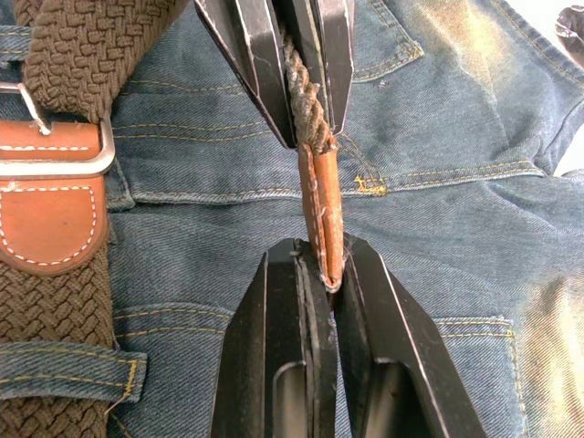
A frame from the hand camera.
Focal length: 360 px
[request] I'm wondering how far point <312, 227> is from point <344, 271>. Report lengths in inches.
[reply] ~0.5 in
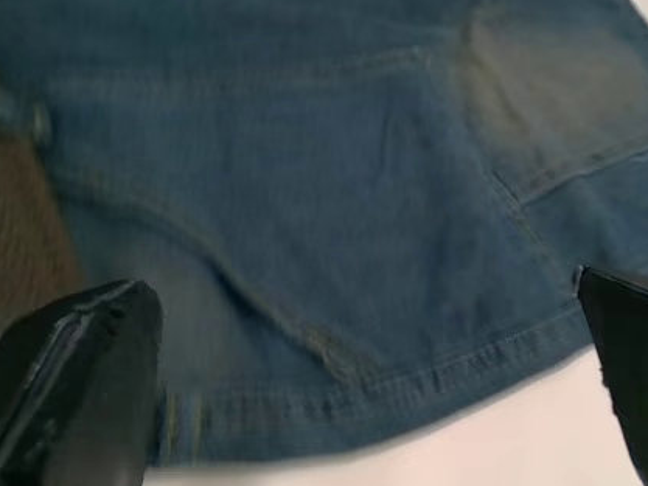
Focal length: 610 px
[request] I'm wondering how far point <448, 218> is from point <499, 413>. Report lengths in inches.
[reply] ~3.7 in
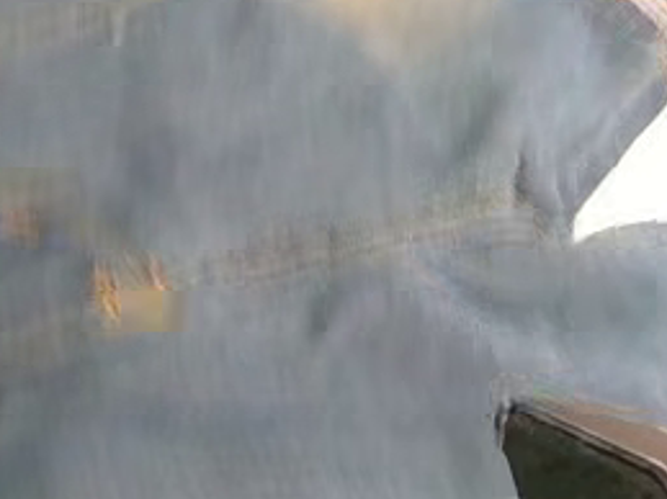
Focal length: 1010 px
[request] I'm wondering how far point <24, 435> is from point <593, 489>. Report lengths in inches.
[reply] ~5.1 in
